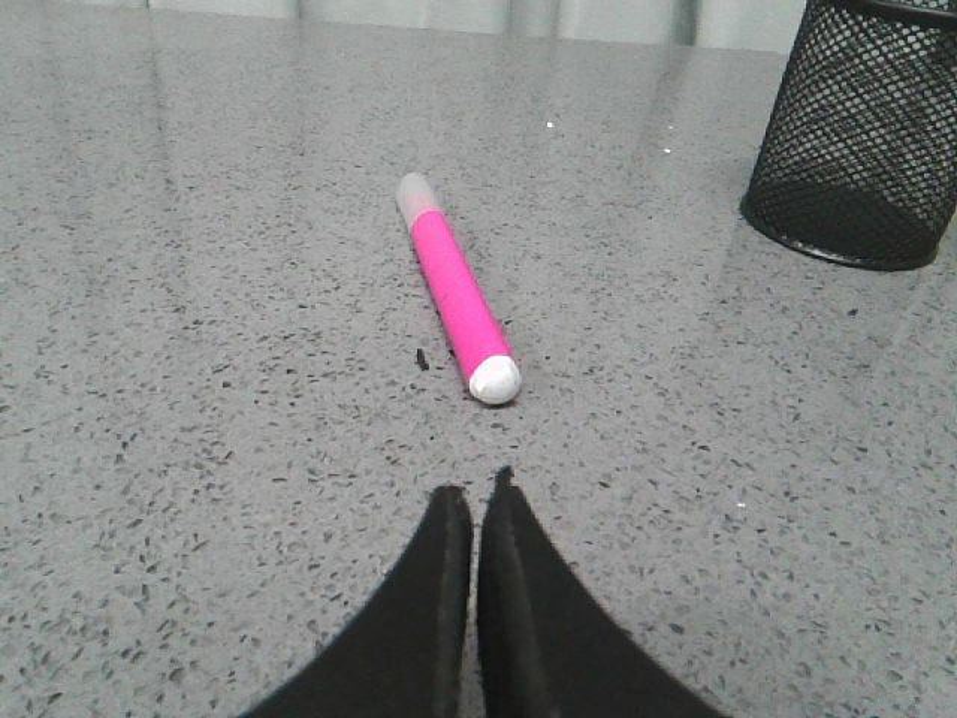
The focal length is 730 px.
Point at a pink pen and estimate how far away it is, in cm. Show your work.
Pixel: (456, 293)
Opposite edges: (434, 298), (476, 280)
Size in pixels = √((476 - 434)² + (298 - 280)²) = 46 px
True size ≈ 1.5 cm
Distance from the camera = focal length × true size / size in pixels = 730 × 1.5 / 46 = 23.8 cm
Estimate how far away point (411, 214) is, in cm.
28.7
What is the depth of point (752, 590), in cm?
16.6
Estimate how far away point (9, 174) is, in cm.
30.4
